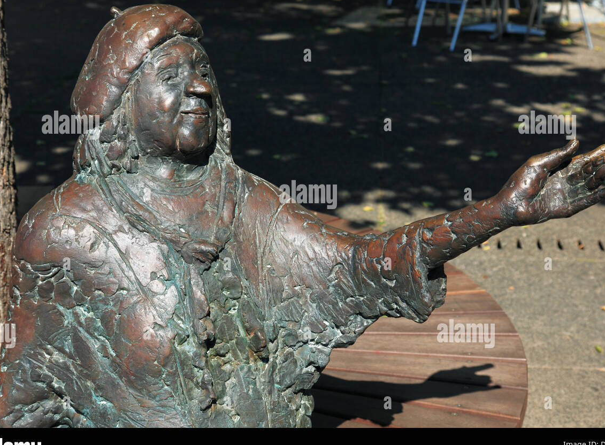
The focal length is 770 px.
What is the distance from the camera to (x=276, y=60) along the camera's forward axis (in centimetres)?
932

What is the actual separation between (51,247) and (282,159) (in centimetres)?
467

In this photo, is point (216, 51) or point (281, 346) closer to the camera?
point (281, 346)

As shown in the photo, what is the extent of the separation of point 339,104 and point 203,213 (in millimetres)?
5842

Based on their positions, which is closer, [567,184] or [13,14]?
[567,184]

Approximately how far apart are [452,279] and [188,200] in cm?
185

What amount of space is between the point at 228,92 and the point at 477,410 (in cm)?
597

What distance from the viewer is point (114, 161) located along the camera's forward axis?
215 centimetres

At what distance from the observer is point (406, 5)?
11.9 m

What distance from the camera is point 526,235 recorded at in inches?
223

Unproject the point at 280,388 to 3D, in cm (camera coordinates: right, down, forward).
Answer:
(-7, 51, 237)

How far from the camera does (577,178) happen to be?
74.4 inches

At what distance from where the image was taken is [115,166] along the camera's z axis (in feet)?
7.09

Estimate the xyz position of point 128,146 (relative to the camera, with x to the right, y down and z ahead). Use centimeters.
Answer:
(-49, -21, 215)

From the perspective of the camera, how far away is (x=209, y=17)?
36.4 ft

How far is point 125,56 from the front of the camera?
2078 millimetres

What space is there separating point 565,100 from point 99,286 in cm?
677

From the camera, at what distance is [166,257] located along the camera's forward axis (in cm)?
217

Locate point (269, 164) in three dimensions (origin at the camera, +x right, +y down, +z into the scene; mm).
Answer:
(-286, -501, 6633)
